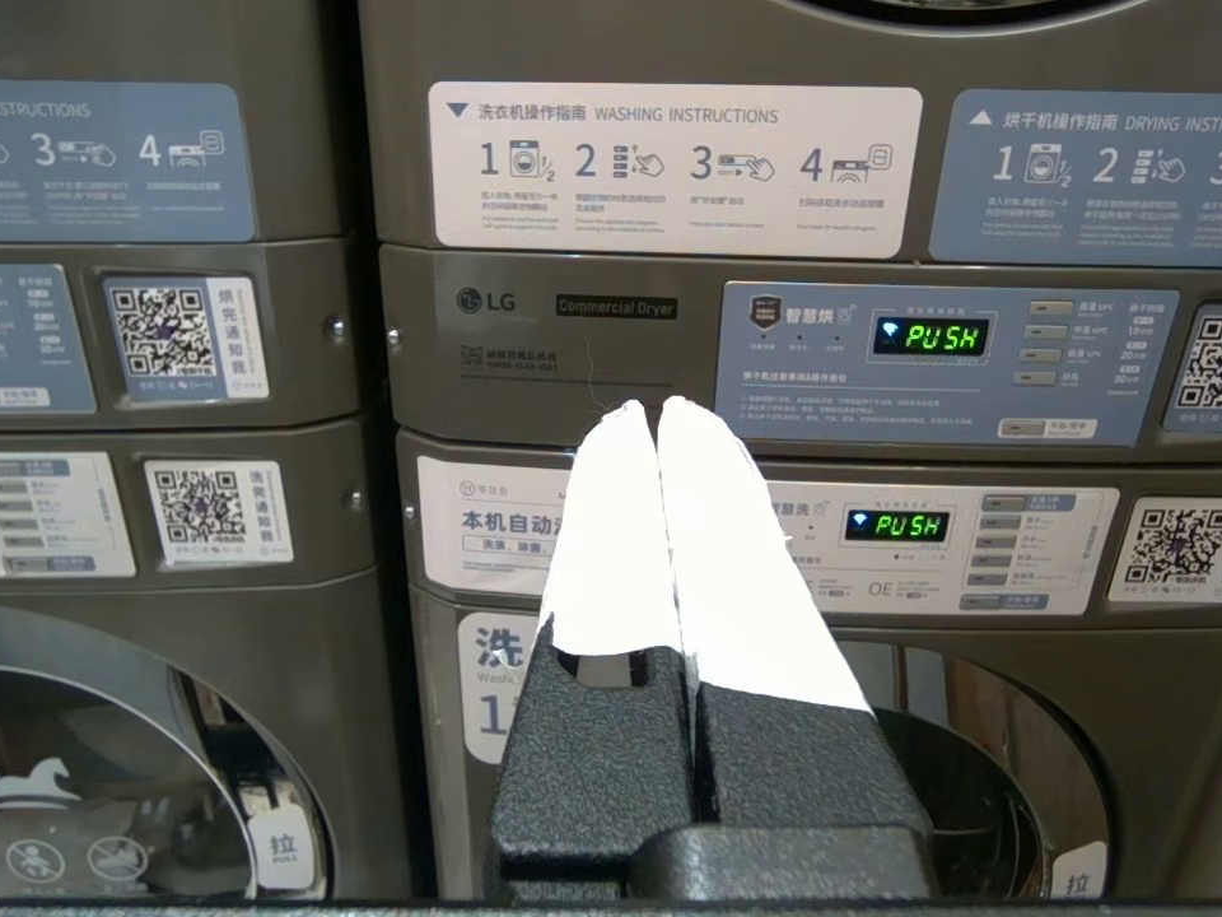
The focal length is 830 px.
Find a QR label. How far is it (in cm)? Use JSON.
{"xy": [218, 498], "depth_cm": 61.8}
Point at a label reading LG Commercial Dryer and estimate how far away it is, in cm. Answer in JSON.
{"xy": [579, 167], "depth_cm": 49.3}
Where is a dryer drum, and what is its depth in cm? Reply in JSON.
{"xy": [14, 766], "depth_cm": 73.0}
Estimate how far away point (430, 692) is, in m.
0.684
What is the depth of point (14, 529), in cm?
61.6
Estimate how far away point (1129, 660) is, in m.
0.619
